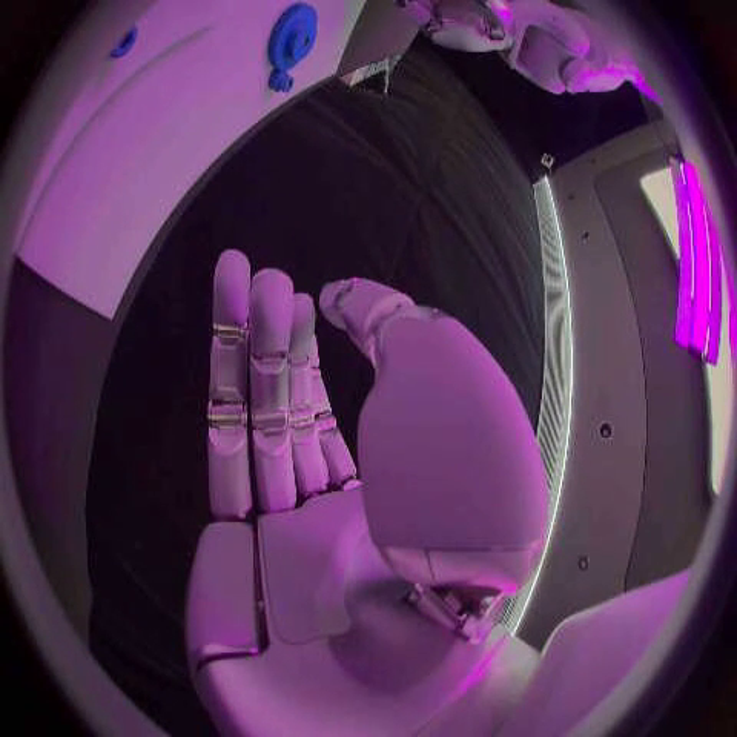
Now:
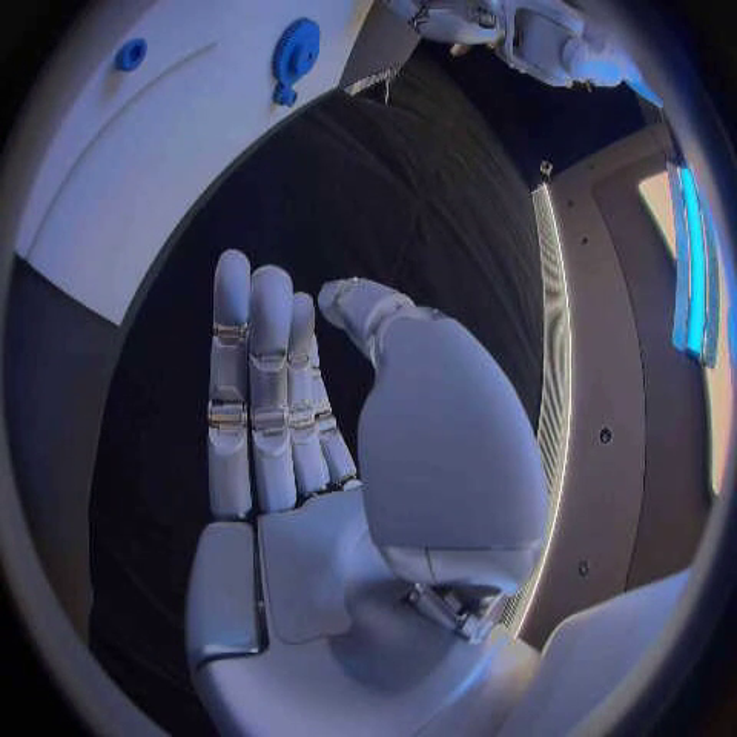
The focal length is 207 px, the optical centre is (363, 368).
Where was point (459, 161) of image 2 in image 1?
[460, 154]
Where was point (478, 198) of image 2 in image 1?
[479, 191]
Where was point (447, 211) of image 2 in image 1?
[448, 203]
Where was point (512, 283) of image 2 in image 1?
[513, 277]
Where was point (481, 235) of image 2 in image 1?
[482, 228]
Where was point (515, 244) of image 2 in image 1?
[516, 238]
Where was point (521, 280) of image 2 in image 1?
[522, 274]
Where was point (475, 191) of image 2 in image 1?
[476, 183]
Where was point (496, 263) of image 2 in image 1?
[497, 256]
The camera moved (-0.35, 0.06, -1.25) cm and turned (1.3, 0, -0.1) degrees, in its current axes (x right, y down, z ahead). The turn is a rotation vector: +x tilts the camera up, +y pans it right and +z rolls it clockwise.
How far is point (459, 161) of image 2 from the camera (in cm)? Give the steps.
Match in image 1: (460, 154)
Lens distortion: too large to triangulate
Depth by eye ≈ 91.7 cm
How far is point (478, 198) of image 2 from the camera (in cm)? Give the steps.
Match in image 1: (479, 191)
Lens distortion: too large to triangulate
Depth by eye ≈ 96.4 cm
